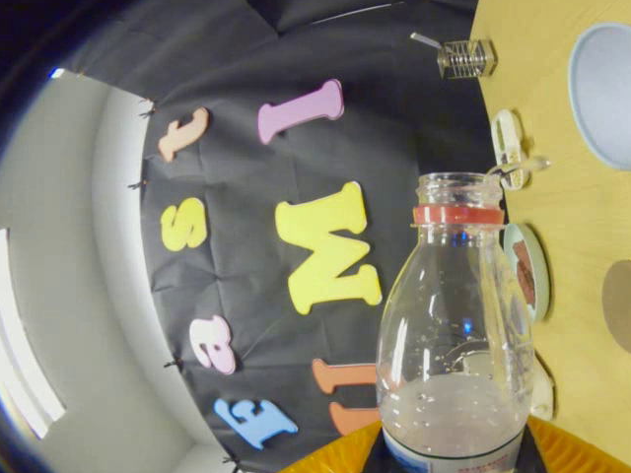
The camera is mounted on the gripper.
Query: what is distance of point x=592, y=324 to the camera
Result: 27.4 centimetres
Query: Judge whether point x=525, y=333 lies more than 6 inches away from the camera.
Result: No
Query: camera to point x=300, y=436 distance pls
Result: 98.2 centimetres
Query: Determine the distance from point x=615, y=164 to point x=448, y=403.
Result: 15.8 centimetres
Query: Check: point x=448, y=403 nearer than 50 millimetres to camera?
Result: No
